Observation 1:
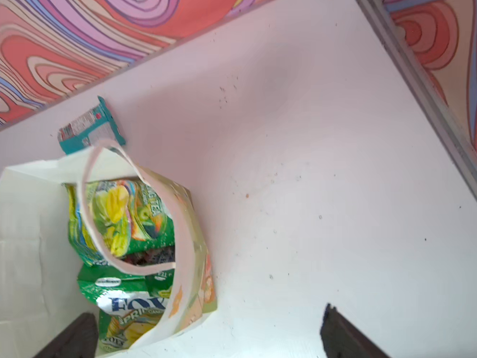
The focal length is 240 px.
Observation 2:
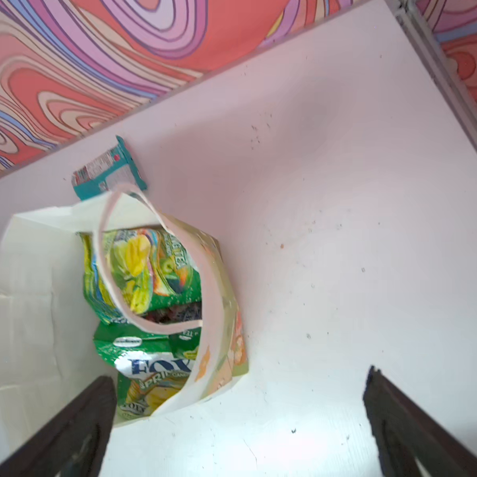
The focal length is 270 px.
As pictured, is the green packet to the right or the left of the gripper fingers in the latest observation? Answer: left
